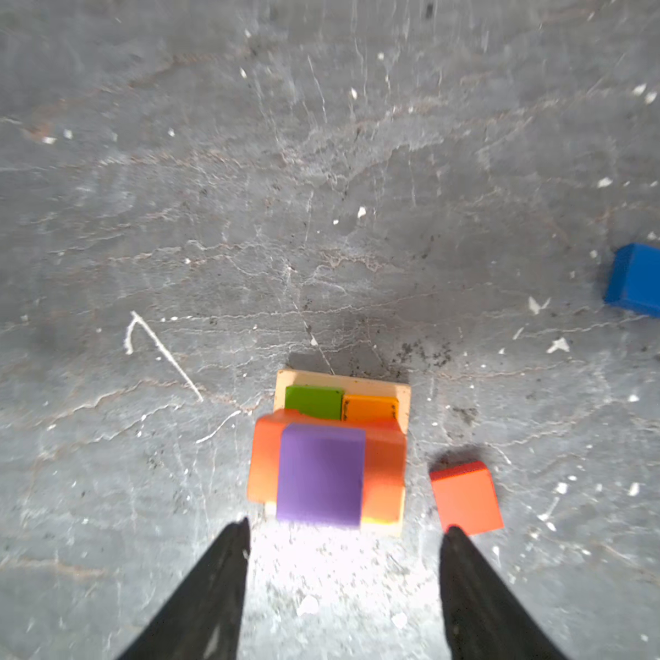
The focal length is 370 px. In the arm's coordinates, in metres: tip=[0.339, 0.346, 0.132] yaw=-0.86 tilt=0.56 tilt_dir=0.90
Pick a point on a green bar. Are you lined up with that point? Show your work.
Green bar: at (313, 400)
Spot straight below the gripper: (350, 498)
Gap right in the picture ~ -0.025 m
Gap up in the picture ~ 0.025 m
Picture right, in the arm's axes = (cos(yaw), sin(yaw)) = (cos(-0.86), sin(-0.86)) = (0.652, -0.758)
Picture up, in the arm's axes = (-sin(yaw), cos(yaw)) = (0.758, 0.652)
Move = gap right * picture right + gap up * picture up = -0.025 * (0.652, -0.758) + 0.025 * (0.758, 0.652) = (0.003, 0.035) m
New position = tip + move = (0.339, 0.346) + (0.003, 0.035) = (0.342, 0.381) m
Length of the move = sqrt(0.003**2 + 0.035**2) = 0.035 m
Lined up (within 0.02 m)? 0.035 >= 0.02, so no
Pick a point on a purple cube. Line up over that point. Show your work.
Purple cube: at (321, 483)
Spot straight below the gripper: (350, 498)
Gap right in the picture ~ -0.010 m
Gap up in the picture ~ 0.004 m
Picture right, in the arm's axes = (cos(yaw), sin(yaw)) = (cos(-0.86), sin(-0.86)) = (0.652, -0.758)
Picture up, in the arm's axes = (-sin(yaw), cos(yaw)) = (0.758, 0.652)
Move = gap right * picture right + gap up * picture up = -0.010 * (0.652, -0.758) + 0.004 * (0.758, 0.652) = (-0.003, 0.010) m
New position = tip + move = (0.339, 0.346) + (-0.003, 0.010) = (0.336, 0.356) m
Length of the move = sqrt((-0.003)**2 + 0.010**2) = 0.010 m
Lined up already (within 0.02 m)? 0.010 < 0.02, so yes
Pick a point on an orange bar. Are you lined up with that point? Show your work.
Orange bar: at (369, 408)
Spot straight below the gripper: (350, 498)
Gap right in the picture ~ 0.005 m
Gap up in the picture ~ 0.021 m
Picture right, in the arm's axes = (cos(yaw), sin(yaw)) = (cos(-0.86), sin(-0.86)) = (0.652, -0.758)
Picture up, in the arm's axes = (-sin(yaw), cos(yaw)) = (0.758, 0.652)
Move = gap right * picture right + gap up * picture up = 0.005 * (0.652, -0.758) + 0.021 * (0.758, 0.652) = (0.019, 0.010) m
New position = tip + move = (0.339, 0.346) + (0.019, 0.010) = (0.358, 0.356) m
Length of the move = sqrt(0.019**2 + 0.010**2) = 0.021 m
Lined up (within 0.02 m)? 0.021 >= 0.02, so no
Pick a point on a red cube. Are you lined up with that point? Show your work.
Red cube: at (466, 496)
Spot straight below the gripper: (350, 498)
Gap right in the picture ~ 0.054 m
Gap up in the picture ~ -0.023 m
Picture right, in the arm's axes = (cos(yaw), sin(yaw)) = (cos(-0.86), sin(-0.86)) = (0.652, -0.758)
Picture up, in the arm's axes = (-sin(yaw), cos(yaw)) = (0.758, 0.652)
Move = gap right * picture right + gap up * picture up = 0.054 * (0.652, -0.758) + (-0.023) * (0.758, 0.652) = (0.018, -0.056) m
New position = tip + move = (0.339, 0.346) + (0.018, -0.056) = (0.357, 0.290) m
Length of the move = sqrt(0.018**2 + (-0.056)**2) = 0.059 m
Lined up (within 0.02 m)? 0.059 >= 0.02, so no
